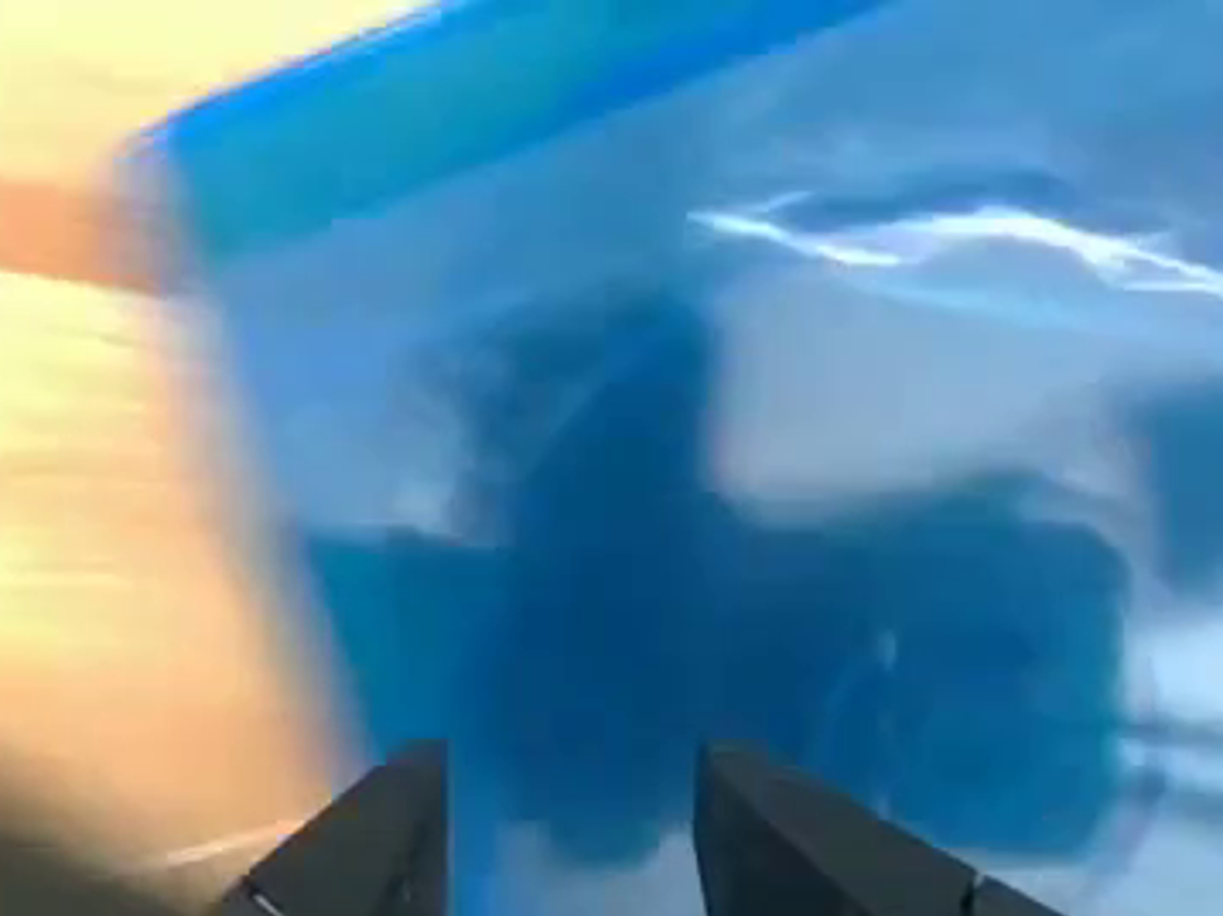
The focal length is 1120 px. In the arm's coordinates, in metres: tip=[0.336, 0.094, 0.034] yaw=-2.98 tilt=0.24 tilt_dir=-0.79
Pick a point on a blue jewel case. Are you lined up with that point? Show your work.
Blue jewel case: at (872, 514)
Spot straight below the gripper: (612, 729)
Gap right in the image ≈ 0.030 m
Gap up in the image ≈ 0.027 m
Image right, in the arm's axes = (cos(yaw), sin(yaw)) = (cos(-2.98), sin(-2.98)) = (-0.987, -0.161)
Image up, in the arm's axes = (-sin(yaw), cos(yaw)) = (0.161, -0.987)
Move = gap right · image right + gap up · image up = 0.030 · (-0.987, -0.161) + 0.027 · (0.161, -0.987) = (-0.025, -0.031) m
Goal = tip + move = (0.336, 0.094) + (-0.025, -0.031) = (0.311, 0.063) m
Distance to move = √((-0.025)² + (-0.031)²) = 0.040 m
Lined up (within 0.02 m)? 0.040 ≥ 0.02, so no
